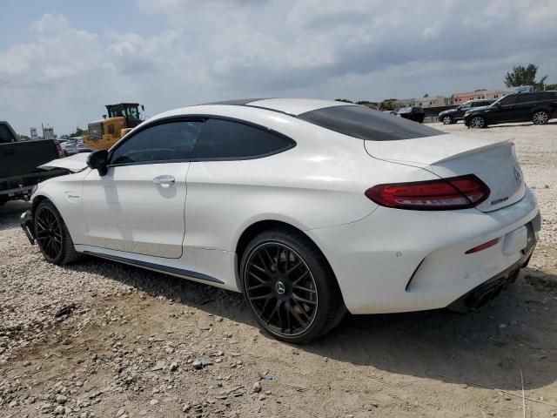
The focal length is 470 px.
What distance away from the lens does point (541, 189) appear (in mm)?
7324

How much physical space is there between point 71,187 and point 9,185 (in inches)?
185

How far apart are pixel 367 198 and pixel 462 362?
45.5 inches

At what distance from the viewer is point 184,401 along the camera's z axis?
2592 millimetres

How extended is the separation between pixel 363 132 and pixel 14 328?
2.96 m

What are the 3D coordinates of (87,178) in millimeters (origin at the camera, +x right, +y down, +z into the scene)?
(-1795, -282, 4445)

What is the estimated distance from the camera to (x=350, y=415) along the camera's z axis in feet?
7.89

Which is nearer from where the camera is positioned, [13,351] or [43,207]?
[13,351]

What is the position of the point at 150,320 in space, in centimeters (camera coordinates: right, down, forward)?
(-99, 85, 363)

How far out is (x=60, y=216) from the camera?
4.80m

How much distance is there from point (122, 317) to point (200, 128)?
5.25ft

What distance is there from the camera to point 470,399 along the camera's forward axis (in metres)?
2.47

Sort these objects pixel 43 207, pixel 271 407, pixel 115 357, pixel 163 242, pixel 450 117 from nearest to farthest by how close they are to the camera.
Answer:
pixel 271 407 → pixel 115 357 → pixel 163 242 → pixel 43 207 → pixel 450 117

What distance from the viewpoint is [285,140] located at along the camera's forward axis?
311 centimetres

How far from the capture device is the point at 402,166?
262cm

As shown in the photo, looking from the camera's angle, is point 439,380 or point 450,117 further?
point 450,117

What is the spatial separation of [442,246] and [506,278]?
0.64 m

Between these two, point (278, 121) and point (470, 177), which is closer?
point (470, 177)

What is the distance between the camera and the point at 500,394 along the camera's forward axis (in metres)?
2.49

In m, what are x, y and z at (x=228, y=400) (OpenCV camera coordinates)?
(-0.27, 1.05, 2.59)

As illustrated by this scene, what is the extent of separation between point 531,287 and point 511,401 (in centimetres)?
154

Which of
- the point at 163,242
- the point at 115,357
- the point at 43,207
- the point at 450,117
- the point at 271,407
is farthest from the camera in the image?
the point at 450,117

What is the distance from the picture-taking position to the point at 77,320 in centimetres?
370
